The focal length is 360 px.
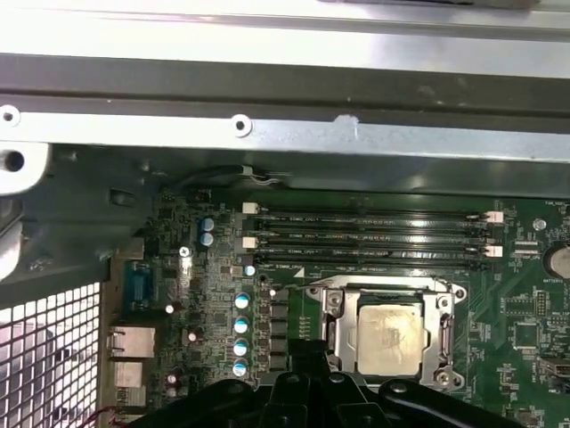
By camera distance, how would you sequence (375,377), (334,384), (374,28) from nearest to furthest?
(334,384)
(375,377)
(374,28)

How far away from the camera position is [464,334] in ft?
0.739

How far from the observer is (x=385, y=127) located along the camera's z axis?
7.7 centimetres

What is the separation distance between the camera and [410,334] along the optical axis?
216 mm

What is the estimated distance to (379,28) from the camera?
254 mm

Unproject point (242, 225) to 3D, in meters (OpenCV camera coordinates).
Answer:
(-0.023, 0.004, 0.206)

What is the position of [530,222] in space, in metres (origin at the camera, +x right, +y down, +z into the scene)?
(0.161, 0.003, 0.228)

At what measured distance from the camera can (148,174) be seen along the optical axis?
16.3 cm

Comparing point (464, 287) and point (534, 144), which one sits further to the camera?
point (464, 287)

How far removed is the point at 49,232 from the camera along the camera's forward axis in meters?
0.105

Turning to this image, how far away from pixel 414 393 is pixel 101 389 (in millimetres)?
165

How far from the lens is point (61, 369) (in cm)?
15.4

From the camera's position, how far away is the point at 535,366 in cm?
22.6

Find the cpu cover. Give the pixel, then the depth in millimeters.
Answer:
(442, 328), 219 millimeters

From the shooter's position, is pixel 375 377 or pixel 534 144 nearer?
pixel 534 144

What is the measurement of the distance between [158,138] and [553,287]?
0.855ft

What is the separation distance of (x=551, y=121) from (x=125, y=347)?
0.207 m

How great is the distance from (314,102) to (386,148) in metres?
0.019
